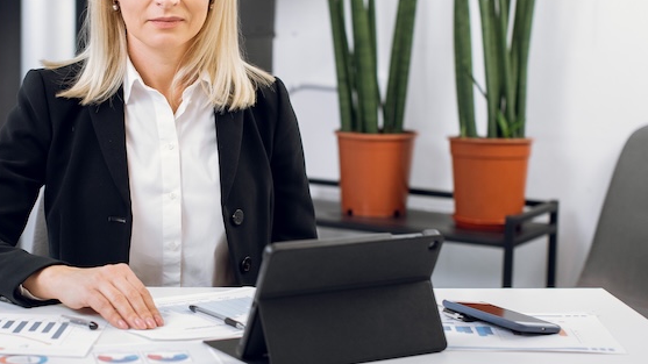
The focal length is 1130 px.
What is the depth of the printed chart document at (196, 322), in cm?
170.9
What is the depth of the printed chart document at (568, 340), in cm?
163.8
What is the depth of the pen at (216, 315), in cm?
166.9
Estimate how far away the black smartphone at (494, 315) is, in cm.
169.7
